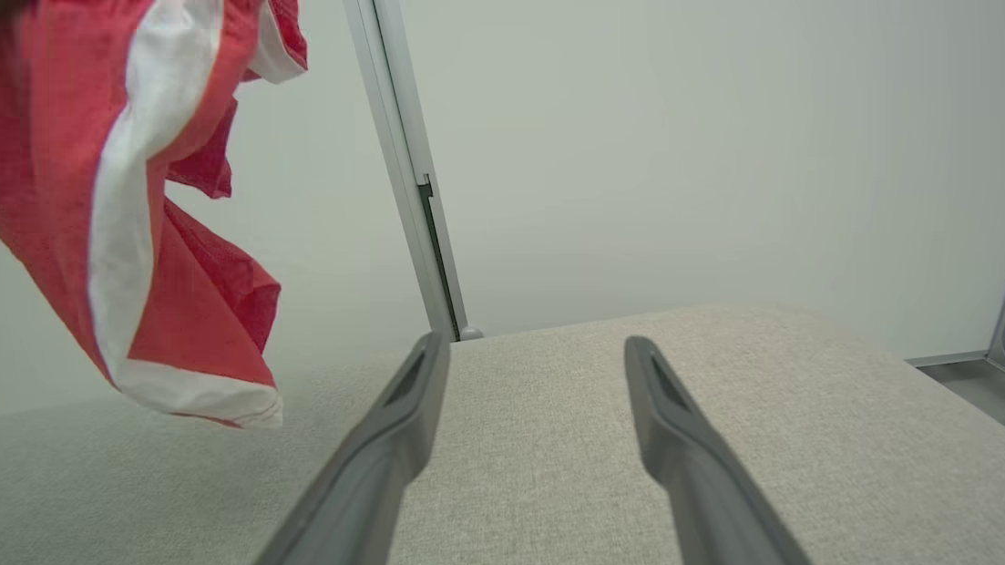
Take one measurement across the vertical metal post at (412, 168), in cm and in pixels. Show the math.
Real size ≈ 6.6 cm
Endpoints: (388, 175), (432, 163)
Apparent size = √((432 − 388)² + (175 − 163)²) = 46 px
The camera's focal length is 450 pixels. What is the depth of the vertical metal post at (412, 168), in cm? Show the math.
Distance = focal length × real size / apparent size = 450 × 6.6 / 46 = 64.6 cm
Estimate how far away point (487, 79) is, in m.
0.592
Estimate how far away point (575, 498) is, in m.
0.252
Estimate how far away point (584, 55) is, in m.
0.584
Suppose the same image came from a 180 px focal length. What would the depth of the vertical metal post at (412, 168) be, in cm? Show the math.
Distance = focal length × real size / apparent size = 180 × 6.6 / 46 = 25.8 cm
